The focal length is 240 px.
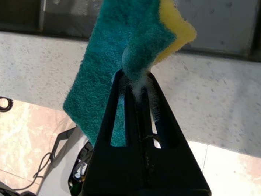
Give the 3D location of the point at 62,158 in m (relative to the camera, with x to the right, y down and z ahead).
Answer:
(-0.301, 0.268, 1.049)

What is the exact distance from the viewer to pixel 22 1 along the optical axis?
1.576 feet

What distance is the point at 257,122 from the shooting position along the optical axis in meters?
0.268

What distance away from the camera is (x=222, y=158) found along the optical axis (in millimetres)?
1091

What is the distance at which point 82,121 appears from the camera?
14.6 cm

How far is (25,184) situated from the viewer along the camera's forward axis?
4.541ft

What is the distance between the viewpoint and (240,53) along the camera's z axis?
439 mm

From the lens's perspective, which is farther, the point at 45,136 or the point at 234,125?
the point at 45,136

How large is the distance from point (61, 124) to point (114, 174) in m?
1.252

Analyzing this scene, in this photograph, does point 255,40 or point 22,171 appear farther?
point 22,171

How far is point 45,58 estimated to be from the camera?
1.072 feet

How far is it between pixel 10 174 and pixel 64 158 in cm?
60.8

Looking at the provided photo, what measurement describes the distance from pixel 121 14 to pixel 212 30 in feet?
1.257

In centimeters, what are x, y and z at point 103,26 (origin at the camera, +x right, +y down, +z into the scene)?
(-1.3, -3.4, 11.1)

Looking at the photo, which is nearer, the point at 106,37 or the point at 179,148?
the point at 179,148

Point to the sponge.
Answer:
[129, 36]

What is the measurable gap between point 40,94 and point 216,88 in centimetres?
23.5

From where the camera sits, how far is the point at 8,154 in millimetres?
1405
